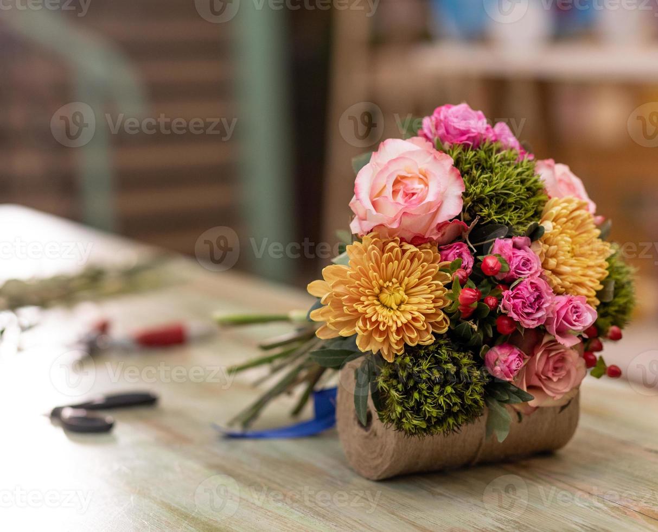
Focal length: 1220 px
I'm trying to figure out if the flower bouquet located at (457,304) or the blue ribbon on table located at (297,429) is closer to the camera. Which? The flower bouquet.
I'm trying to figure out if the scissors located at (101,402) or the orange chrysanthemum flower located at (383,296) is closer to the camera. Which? The orange chrysanthemum flower.
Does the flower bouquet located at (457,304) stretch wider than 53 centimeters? Nope.
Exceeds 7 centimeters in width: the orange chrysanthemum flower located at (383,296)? Yep.
